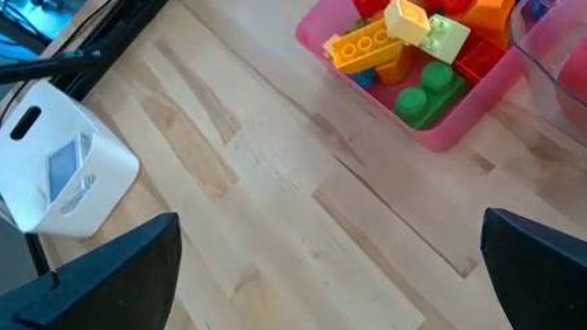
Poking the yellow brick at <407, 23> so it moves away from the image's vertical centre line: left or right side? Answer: Left
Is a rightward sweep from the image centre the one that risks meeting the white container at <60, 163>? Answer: No
